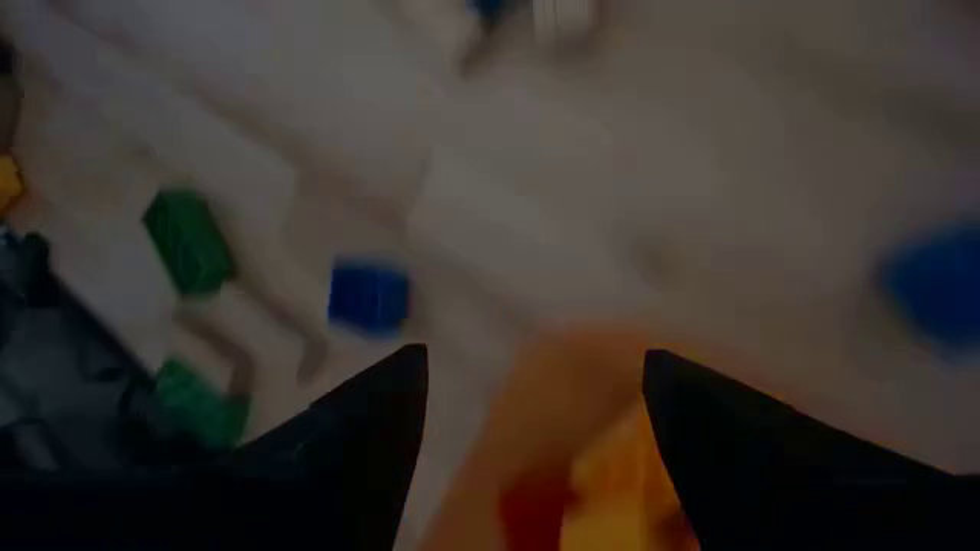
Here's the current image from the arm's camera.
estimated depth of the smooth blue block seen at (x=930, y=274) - 15 centimetres
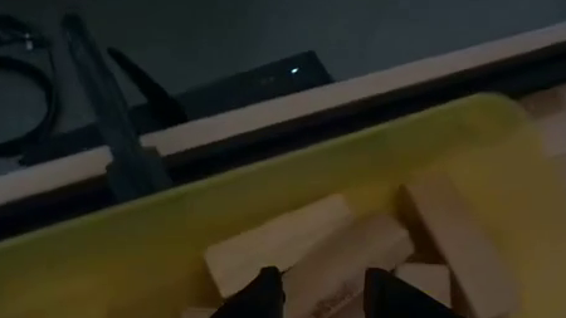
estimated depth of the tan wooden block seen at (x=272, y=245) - 19 centimetres
